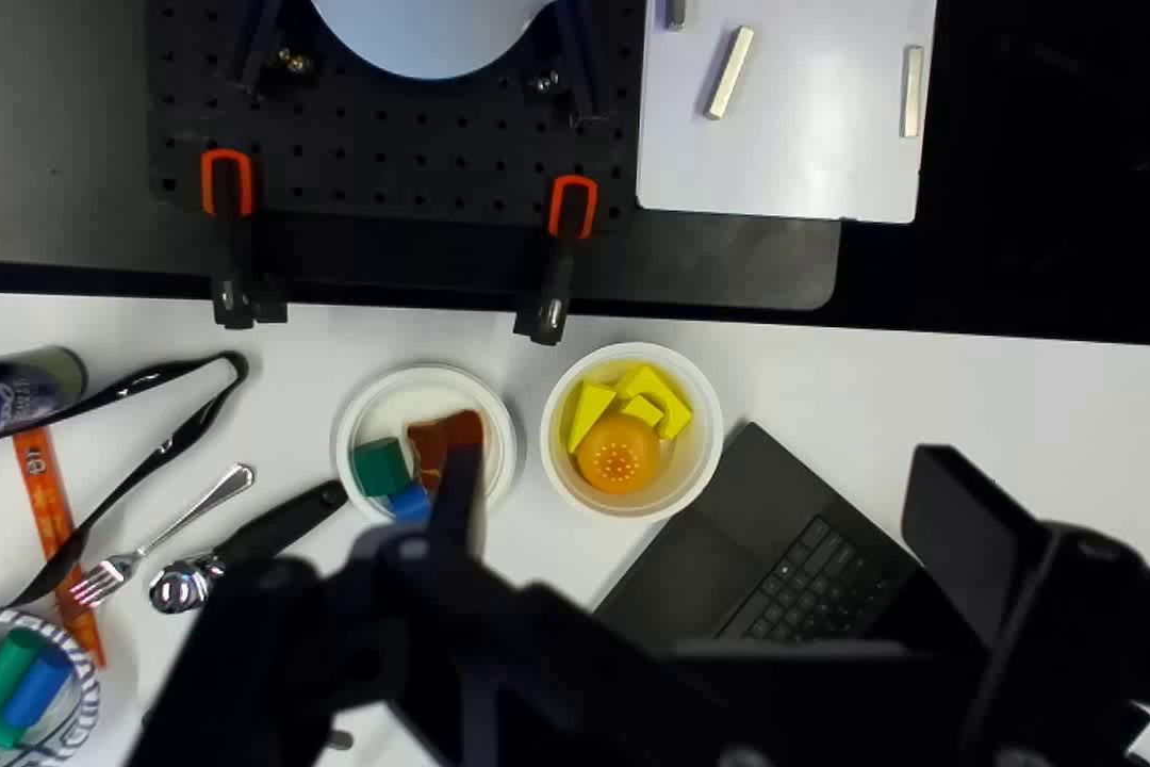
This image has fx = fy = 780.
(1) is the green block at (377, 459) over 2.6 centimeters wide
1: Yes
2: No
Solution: 1
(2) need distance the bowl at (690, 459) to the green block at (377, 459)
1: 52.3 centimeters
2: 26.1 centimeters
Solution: 2
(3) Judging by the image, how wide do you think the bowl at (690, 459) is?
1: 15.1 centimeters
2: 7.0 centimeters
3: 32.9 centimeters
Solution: 1
